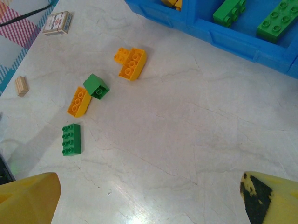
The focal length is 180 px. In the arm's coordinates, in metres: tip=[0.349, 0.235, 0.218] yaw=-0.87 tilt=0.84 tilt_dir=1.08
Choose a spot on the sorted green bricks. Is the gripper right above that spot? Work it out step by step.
Sorted green bricks: at (275, 21)
Where the gripper would land: (202, 173)
Offset right in the picture ≈ 0.125 m
Offset up in the picture ≈ 0.205 m
Picture right, in the arm's axes = (cos(yaw), sin(yaw)) = (cos(-0.87), sin(-0.87)) = (0.645, -0.764)
Picture up, in the arm's axes = (-sin(yaw), cos(yaw)) = (0.764, 0.645)
Move = offset right × picture right + offset up × picture up = 0.125 × (0.645, -0.764) + 0.205 × (0.764, 0.645) = (0.237, 0.037) m
Target = tip + move = (0.349, 0.235) + (0.237, 0.037) = (0.586, 0.272) m
Distance to move = √(0.237² + 0.037²) = 0.240 m
Lined up (within 0.02 m)? 0.240 ≥ 0.02, so no
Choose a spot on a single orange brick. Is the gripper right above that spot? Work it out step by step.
Single orange brick: at (79, 101)
Where the gripper would land: (202, 173)
Offset right in the picture ≈ -0.246 m
Offset up in the picture ≈ 0.153 m
Picture right, in the arm's axes = (cos(yaw), sin(yaw)) = (cos(-0.87), sin(-0.87)) = (0.645, -0.764)
Picture up, in the arm's axes = (-sin(yaw), cos(yaw)) = (0.764, 0.645)
Move = offset right × picture right + offset up × picture up = -0.246 × (0.645, -0.764) + 0.153 × (0.764, 0.645) = (-0.042, 0.287) m
Target = tip + move = (0.349, 0.235) + (-0.042, 0.287) = (0.307, 0.522) m
Distance to move = √((-0.042)² + 0.287²) = 0.290 m
Lined up (within 0.02 m)? 0.290 ≥ 0.02, so no
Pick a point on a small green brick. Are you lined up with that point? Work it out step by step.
Small green brick: at (96, 86)
Where the gripper would land: (202, 173)
Offset right in the picture ≈ -0.185 m
Offset up in the picture ≈ 0.167 m
Picture right, in the arm's axes = (cos(yaw), sin(yaw)) = (cos(-0.87), sin(-0.87)) = (0.645, -0.764)
Picture up, in the arm's axes = (-sin(yaw), cos(yaw)) = (0.764, 0.645)
Move = offset right × picture right + offset up × picture up = -0.185 × (0.645, -0.764) + 0.167 × (0.764, 0.645) = (0.008, 0.249) m
Target = tip + move = (0.349, 0.235) + (0.008, 0.249) = (0.357, 0.484) m
Distance to move = √(0.008² + 0.249²) = 0.249 m
Lined up (within 0.02 m)? 0.249 ≥ 0.02, so no
